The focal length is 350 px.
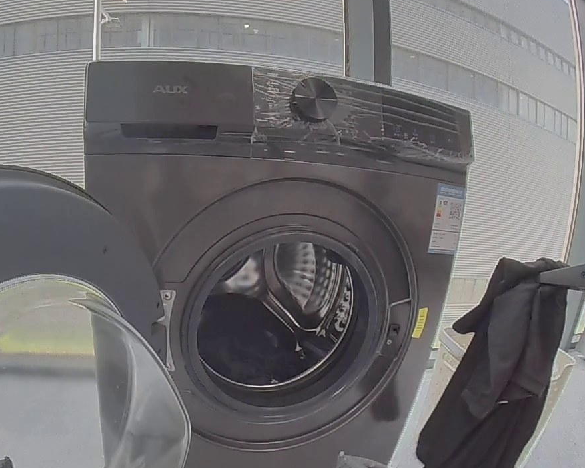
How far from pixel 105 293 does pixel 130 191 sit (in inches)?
6.45

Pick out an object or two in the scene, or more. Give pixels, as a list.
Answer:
- garment (494, 378)

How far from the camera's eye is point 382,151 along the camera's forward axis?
0.522m

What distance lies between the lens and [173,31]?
0.980 m

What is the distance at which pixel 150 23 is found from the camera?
0.952 m

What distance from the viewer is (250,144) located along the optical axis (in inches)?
17.90

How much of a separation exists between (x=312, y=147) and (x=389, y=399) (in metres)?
0.471

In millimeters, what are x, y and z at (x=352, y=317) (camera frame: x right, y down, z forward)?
(112, 144, 629)

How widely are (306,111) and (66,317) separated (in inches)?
15.11

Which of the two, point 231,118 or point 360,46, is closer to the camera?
point 231,118

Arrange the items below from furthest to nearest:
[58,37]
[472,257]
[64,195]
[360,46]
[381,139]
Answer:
[472,257], [360,46], [58,37], [381,139], [64,195]

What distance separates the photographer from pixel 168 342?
0.469m

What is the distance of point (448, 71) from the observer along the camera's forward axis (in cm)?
130.0

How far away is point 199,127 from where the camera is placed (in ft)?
1.409

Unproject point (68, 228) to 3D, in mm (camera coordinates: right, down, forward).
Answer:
(-181, -10, 245)

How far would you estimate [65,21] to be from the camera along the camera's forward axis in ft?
2.824

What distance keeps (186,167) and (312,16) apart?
980 millimetres

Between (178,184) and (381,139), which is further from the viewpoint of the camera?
(381,139)
